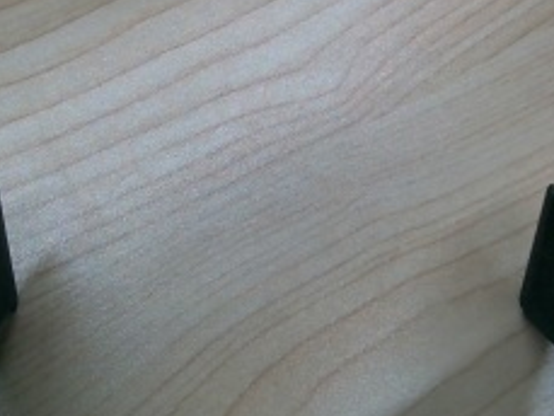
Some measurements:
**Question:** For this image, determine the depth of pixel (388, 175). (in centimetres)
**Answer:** Close to 10.8cm.

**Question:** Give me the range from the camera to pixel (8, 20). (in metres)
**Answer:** Around 0.115m.

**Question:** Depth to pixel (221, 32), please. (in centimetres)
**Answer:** Maybe 11.9cm.

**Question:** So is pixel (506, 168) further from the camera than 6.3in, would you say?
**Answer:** No.

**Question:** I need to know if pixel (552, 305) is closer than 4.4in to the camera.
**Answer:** Yes.

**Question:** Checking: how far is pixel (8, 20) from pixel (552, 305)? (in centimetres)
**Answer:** Somewhere around 12.2cm.

